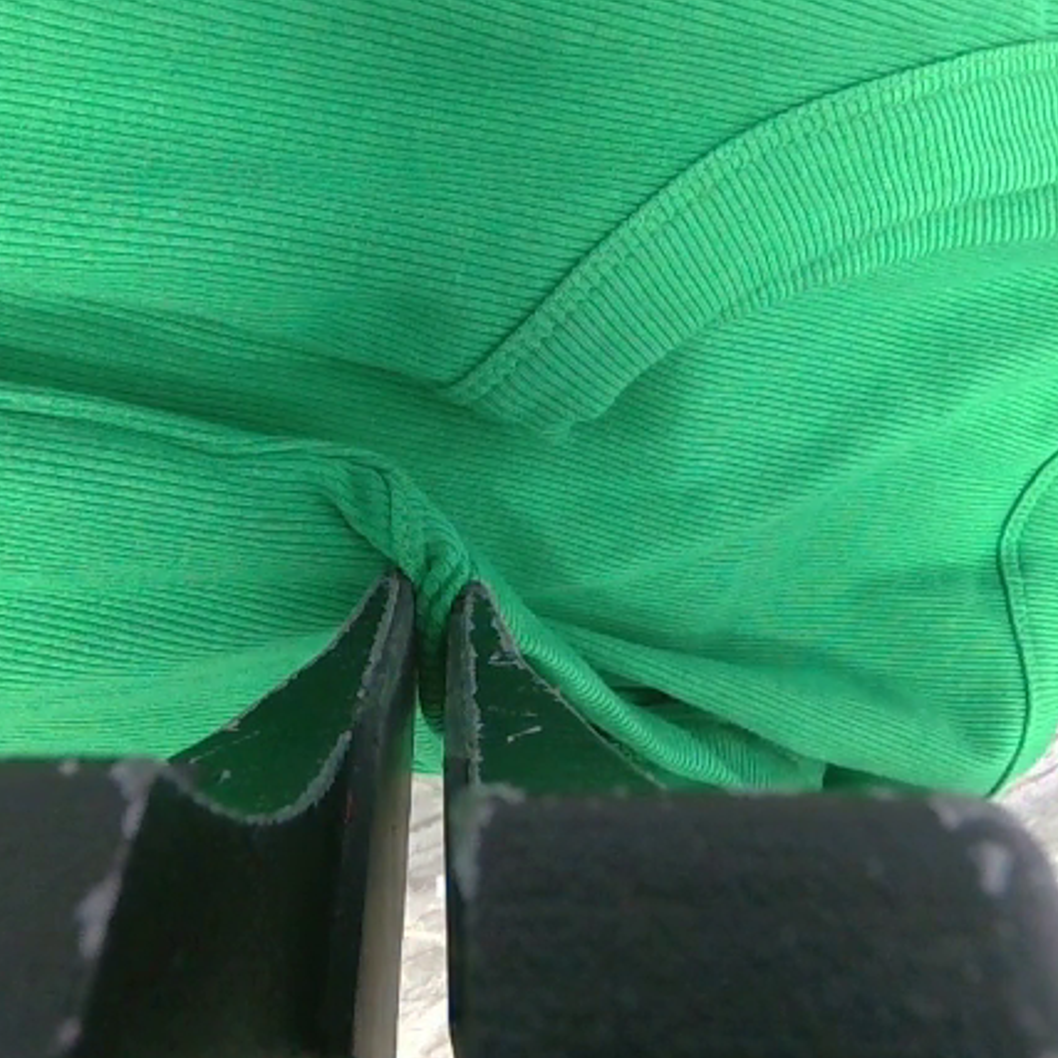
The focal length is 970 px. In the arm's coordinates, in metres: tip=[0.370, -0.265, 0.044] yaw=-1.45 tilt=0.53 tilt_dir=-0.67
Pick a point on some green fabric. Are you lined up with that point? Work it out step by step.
Green fabric: pixel (719, 271)
Where the gripper would land: (413, 556)
Offset right in the image ≈ 0.051 m
Offset up in the image ≈ 0.043 m
Image right, in the arm's axes = (cos(yaw), sin(yaw)) = (cos(-1.45), sin(-1.45)) = (0.121, -0.993)
Image up, in the arm's axes = (-sin(yaw), cos(yaw)) = (0.993, 0.121)
Move = offset right · image right + offset up · image up = 0.051 · (0.121, -0.993) + 0.043 · (0.993, 0.121) = (0.049, -0.045) m
Target = tip + move = (0.370, -0.265) + (0.049, -0.045) = (0.419, -0.310) m
Distance to move = √(0.049² + (-0.045)²) = 0.067 m
Lined up (within 0.02 m)? 0.067 ≥ 0.02, so no
